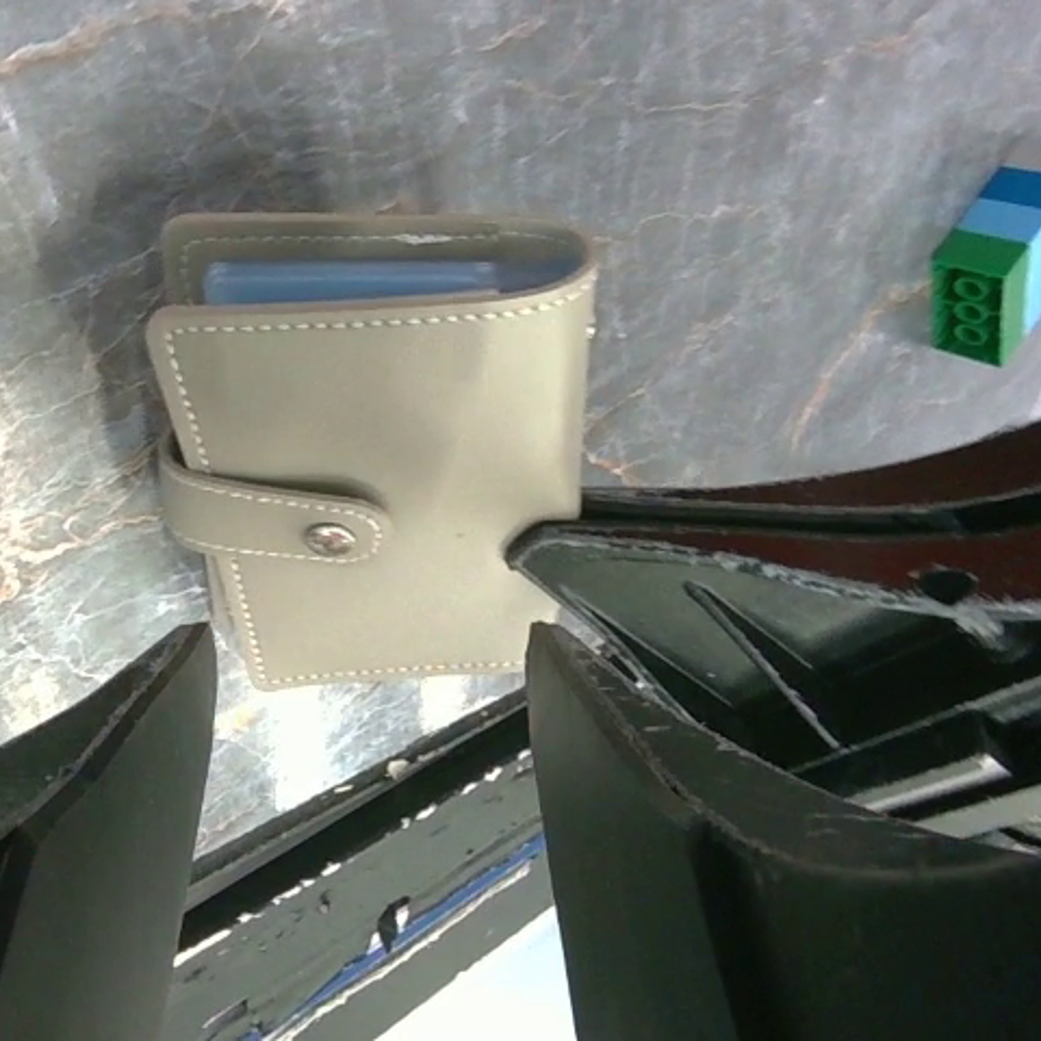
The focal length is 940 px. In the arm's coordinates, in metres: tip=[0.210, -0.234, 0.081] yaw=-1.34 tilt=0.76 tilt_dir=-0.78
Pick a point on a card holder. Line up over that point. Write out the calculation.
Card holder: at (376, 443)
Going straight down, the gripper lands at: (214, 526)
Offset right in the image ≈ 0.025 m
Offset up in the image ≈ 0.017 m
Image right, in the arm's axes = (cos(yaw), sin(yaw)) = (cos(-1.34), sin(-1.34)) = (0.229, -0.973)
Image up, in the arm's axes = (-sin(yaw), cos(yaw)) = (0.973, 0.229)
Move = offset right × image right + offset up × image up = 0.025 × (0.229, -0.973) + 0.017 × (0.973, 0.229) = (0.022, -0.020) m
Goal = tip + move = (0.210, -0.234) + (0.022, -0.020) = (0.232, -0.254) m
Length of the move = √(0.022² + (-0.020)²) = 0.030 m
Lined up before the move (within 0.02 m)? 0.030 ≥ 0.02, so no
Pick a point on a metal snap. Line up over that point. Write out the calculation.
Metal snap: at (330, 541)
Going straight down, the gripper lands at: (214, 526)
Offset right in the image ≈ 0.018 m
Offset up in the image ≈ -0.004 m
Image right, in the arm's axes = (cos(yaw), sin(yaw)) = (cos(-1.34), sin(-1.34)) = (0.229, -0.973)
Image up, in the arm's axes = (-sin(yaw), cos(yaw)) = (0.973, 0.229)
Move = offset right × image right + offset up × image up = 0.018 × (0.229, -0.973) + (-0.004) × (0.973, 0.229) = (0.000, -0.018) m
Goal = tip + move = (0.210, -0.234) + (0.000, -0.018) = (0.210, -0.252) m
Length of the move = √(0.000² + (-0.018)²) = 0.018 m
Lined up before the move (within 0.02 m)? 0.018 < 0.02, so yes
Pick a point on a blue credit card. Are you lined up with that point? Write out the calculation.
Blue credit card: at (241, 280)
Going straight down, the gripper lands at: (214, 526)
Offset right in the image ≈ 0.006 m
Offset up in the image ≈ 0.048 m
Image right, in the arm's axes = (cos(yaw), sin(yaw)) = (cos(-1.34), sin(-1.34)) = (0.229, -0.973)
Image up, in the arm's axes = (-sin(yaw), cos(yaw)) = (0.973, 0.229)
Move = offset right × image right + offset up × image up = 0.006 × (0.229, -0.973) + 0.048 × (0.973, 0.229) = (0.048, 0.005) m
Goal = tip + move = (0.210, -0.234) + (0.048, 0.005) = (0.258, -0.229) m
Length of the move = √(0.048² + 0.005²) = 0.048 m
Lined up (within 0.02 m)? 0.048 ≥ 0.02, so no
